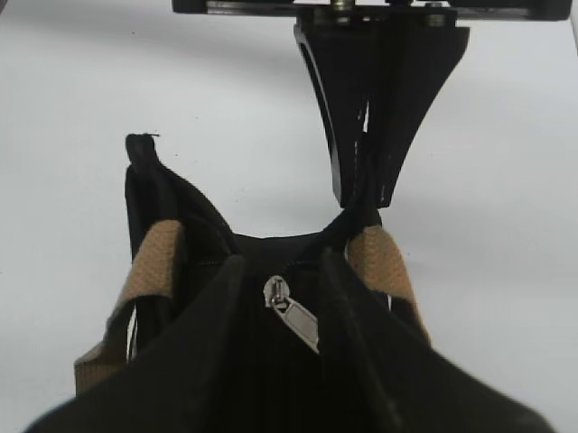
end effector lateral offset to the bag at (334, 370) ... 10 millimeters right
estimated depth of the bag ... 98 millimeters
